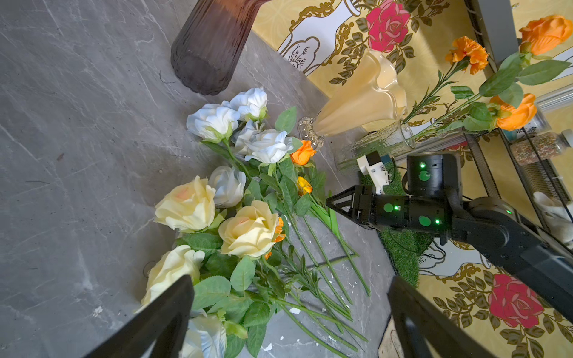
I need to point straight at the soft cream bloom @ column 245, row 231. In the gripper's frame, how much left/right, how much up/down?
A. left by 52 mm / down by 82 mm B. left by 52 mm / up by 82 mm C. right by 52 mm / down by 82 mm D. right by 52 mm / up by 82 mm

A

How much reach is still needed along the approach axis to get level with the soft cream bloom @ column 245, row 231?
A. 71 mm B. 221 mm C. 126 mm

C

